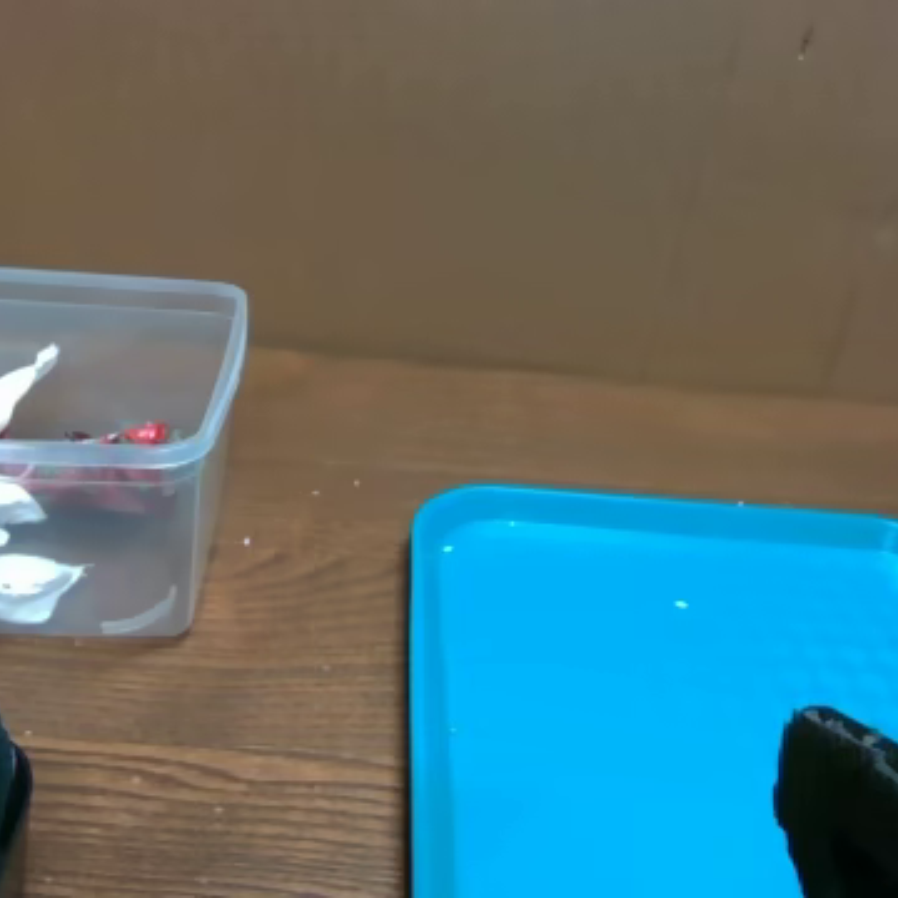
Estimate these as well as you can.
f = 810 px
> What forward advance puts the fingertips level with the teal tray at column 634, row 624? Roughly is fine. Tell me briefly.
9in.
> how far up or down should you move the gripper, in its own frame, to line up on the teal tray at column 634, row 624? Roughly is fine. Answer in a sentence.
The gripper should go 6in down.
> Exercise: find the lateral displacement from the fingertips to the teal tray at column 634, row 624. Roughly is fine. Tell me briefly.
4in right.
